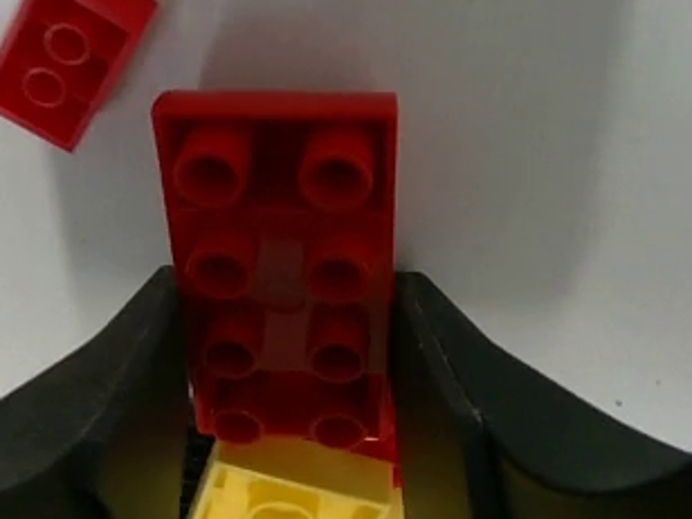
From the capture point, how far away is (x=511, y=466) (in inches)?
2.86

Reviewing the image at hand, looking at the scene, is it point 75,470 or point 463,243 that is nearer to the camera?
point 75,470

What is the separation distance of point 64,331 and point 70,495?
9.8 centimetres

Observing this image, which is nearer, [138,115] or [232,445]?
[138,115]

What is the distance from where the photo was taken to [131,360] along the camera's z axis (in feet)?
0.336

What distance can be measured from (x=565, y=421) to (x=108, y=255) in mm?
90

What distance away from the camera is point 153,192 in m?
0.141

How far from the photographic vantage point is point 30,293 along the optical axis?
0.513 feet

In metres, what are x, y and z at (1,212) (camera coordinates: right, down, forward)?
(-0.058, -0.008, 0.146)

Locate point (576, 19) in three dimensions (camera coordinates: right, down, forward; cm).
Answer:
(3.1, -3.3, 11.9)

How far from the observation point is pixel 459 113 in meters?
0.130

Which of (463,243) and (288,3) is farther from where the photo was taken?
(463,243)

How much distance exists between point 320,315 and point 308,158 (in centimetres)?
3.0

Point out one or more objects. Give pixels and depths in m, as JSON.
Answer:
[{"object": "long brick", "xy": [277, 225], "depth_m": 0.124}, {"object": "small brick", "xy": [66, 46], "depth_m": 0.117}]

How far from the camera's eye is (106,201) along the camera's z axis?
0.143m

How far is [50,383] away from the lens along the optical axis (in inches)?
3.79

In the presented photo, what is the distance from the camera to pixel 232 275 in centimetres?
12.7
